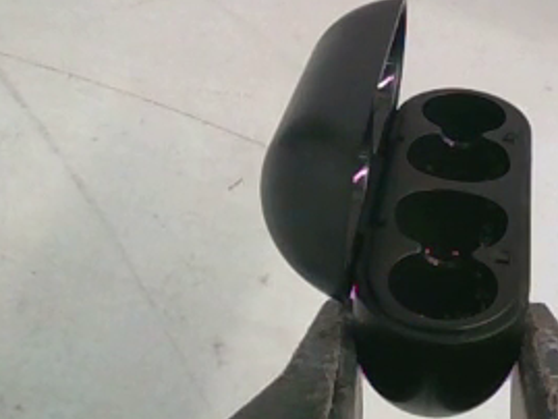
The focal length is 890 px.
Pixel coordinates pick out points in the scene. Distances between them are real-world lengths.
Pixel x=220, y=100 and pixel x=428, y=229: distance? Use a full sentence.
The segment joining pixel x=220, y=100 and pixel x=428, y=229 has a length of 19.2 centimetres.
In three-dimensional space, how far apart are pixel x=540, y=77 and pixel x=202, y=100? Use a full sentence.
The estimated distance from pixel x=202, y=100 to pixel x=540, y=77 is 12.9 centimetres.
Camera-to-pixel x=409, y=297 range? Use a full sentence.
Seen from the camera, pixel x=409, y=297 lies at a depth of 12.0 centimetres.
